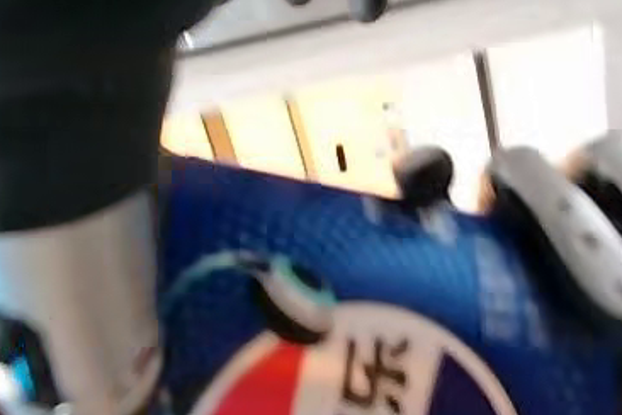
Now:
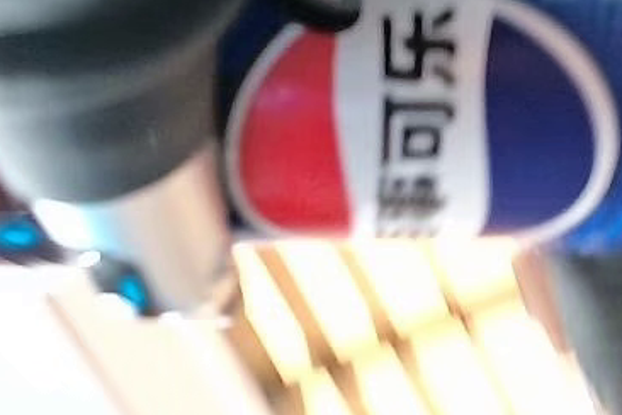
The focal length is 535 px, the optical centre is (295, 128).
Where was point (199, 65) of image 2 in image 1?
moved
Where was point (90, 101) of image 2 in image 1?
moved
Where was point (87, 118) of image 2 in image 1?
moved
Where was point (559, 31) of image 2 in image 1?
moved
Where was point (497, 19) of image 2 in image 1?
moved
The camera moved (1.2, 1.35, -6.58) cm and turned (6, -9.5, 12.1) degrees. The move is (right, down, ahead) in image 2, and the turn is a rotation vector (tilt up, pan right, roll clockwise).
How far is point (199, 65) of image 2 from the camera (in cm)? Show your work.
Same point in image 1: it moved, so can't triangulate
Depth ≈ 6.9 cm
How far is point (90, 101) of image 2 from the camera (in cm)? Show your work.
Same point in image 1: it moved, so can't triangulate
Depth ≈ 6.3 cm
